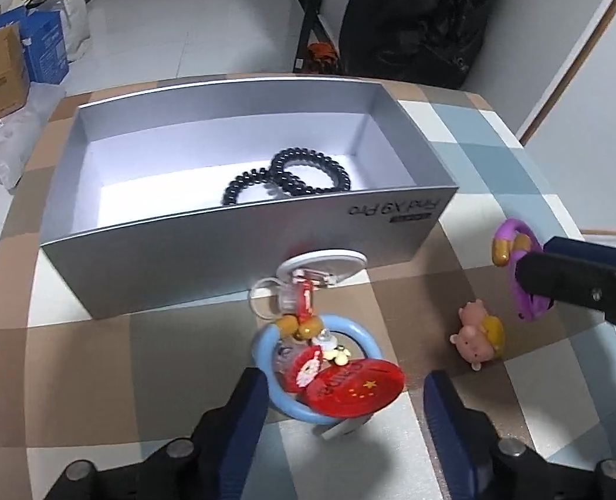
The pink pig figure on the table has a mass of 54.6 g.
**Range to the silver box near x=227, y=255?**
0.150 m.

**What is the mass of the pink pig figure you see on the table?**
54.6 g

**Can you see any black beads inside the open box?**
Yes, there are black beads inside the box.

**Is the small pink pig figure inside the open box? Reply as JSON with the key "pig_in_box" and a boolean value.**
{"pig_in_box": false}

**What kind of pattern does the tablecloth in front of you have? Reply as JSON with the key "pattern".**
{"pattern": "checkered"}

